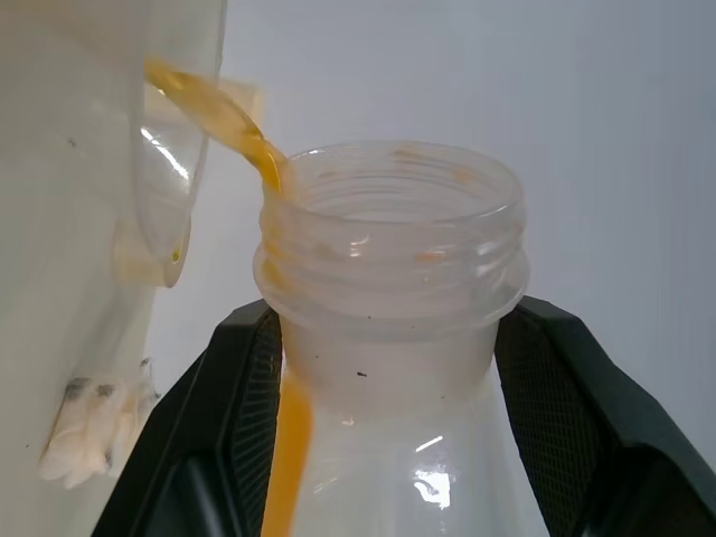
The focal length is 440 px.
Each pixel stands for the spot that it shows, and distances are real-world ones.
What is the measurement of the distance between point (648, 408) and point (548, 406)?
1.4 centimetres

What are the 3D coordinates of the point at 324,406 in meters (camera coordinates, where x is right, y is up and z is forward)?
(-0.005, -0.030, 0.095)

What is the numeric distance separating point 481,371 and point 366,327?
1.24 inches

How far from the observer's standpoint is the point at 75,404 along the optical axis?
391 mm

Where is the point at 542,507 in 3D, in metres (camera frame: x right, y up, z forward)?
(0.032, -0.039, 0.071)

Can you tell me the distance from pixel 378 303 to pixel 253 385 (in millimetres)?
25

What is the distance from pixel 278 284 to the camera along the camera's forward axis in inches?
3.31

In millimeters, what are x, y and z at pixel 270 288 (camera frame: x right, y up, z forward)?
(-15, -4, 85)

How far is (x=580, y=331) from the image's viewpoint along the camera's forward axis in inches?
2.92

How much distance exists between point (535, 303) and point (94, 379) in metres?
0.44

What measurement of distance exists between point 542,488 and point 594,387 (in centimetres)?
2.1

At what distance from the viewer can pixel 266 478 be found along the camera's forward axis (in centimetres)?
7.6

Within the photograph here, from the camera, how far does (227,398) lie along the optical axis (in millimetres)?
63

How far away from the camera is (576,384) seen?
0.213 ft

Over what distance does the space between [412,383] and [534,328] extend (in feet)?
0.08

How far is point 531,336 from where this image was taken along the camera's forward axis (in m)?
0.08

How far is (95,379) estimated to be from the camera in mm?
409

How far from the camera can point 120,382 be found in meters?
0.41
